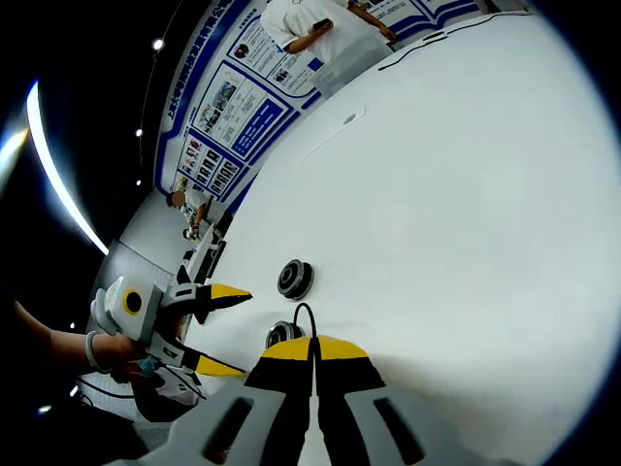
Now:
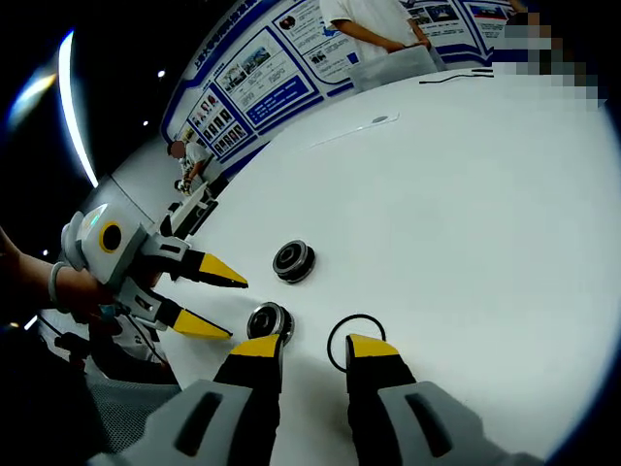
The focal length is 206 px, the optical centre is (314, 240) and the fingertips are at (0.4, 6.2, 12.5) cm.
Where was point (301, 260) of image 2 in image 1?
[299, 277]
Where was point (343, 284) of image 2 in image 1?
[340, 291]
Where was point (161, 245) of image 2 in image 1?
[176, 293]
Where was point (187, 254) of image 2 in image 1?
[198, 291]
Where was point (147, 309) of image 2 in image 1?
[174, 357]
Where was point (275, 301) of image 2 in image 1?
[284, 319]
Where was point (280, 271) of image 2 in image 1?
[284, 291]
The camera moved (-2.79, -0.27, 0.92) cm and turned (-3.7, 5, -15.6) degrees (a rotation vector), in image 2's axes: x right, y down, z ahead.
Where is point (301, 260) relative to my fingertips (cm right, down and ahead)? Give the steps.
Match in image 1: (299, 277)
Lens distortion: small
With the camera's turn undone = (299, 277) rotated by (3.7, -5, 15.6) degrees = (274, 256)
Parallax in x = 274 − 301 = -27 px
Pixels from centre = 274 − 314 = -40 px
Depth = (focal length × move right − pixels from centre × move ahead) / parallax = (206 × (-2.79) − (-40) × 0.92) / (-27) = (-574.74 − (-36.8)) / (-27) = -537.94 / (-27) = 19.9 cm
Right of the camera = (x − centre x) × depth / focal length = (301 − 314) × 19.9 / 206 = -1.3 cm
Down from the camera = (y − centre y) × depth / focal length = (260 − 240) × 19.9 / 206 = 1.9 cm
From the fingertips = (right, down, depth) − fingertips = (-1.3, 1.9, 19.9) − (0.4, 6.2, 12.5) = (-1.7, -4.3, 7.4) cm
If I closed now, would that point be between the fingertips? no
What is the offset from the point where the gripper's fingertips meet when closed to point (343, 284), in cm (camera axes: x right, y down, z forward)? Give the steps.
Match in image 1: (340, 291)
Lens distortion: small
With the camera's turn undone = (340, 291) rotated by (3.7, -5, 15.6) degrees = (309, 280)
Parallax in x = 309 − 343 = -34 px
Pixels from centre = 309 − 314 = -5 px
Depth = (focal length × move right − pixels from centre × move ahead) / parallax = (206 × (-2.79) − (-5) × 0.92) / (-34) = (-574.74 − (-4.6)) / (-34) = -570.14 / (-34) = 16.8 cm
Right of the camera ≈ 2.5 cm
Down from the camera ≈ 3.7 cm
From the fingertips = (right, down, depth) − fingertips = (2.5, 3.7, 16.8) − (0.4, 6.2, 12.5) = (2.1, -2.5, 4.3) cm
If I closed now, would that point be between the fingertips? no
